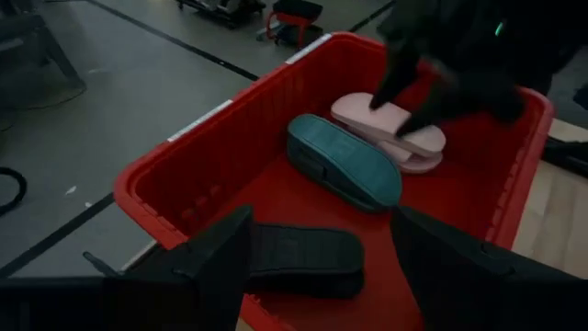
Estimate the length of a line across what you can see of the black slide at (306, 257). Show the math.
True size ≈ 10.1 cm
Edges: (304, 293), (309, 228)
Apparent size = sqrt((309 - 304)^2 + (293 - 228)^2) = 65 px
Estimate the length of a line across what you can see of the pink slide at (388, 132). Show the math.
True size ≈ 26.2 cm
Edges: (334, 104), (441, 160)
Apparent size = sqrt((441 - 334)^2 + (160 - 104)^2) = 121 px
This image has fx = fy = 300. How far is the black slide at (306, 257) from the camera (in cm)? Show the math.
Depth = focal length * true size / apparent size = 300 * 10.1 / 65 = 46.6 cm
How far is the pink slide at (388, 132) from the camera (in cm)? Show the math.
Depth = focal length * true size / apparent size = 300 * 26.2 / 121 = 65.0 cm
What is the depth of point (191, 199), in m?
0.508
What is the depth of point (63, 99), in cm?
229.4
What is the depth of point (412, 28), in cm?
26.3
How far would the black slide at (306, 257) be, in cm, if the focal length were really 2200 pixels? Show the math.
Depth = focal length * true size / apparent size = 2200 * 10.1 / 65 = 341.8 cm
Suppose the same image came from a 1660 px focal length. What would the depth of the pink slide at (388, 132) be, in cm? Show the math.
Depth = focal length * true size / apparent size = 1660 * 26.2 / 121 = 359.4 cm
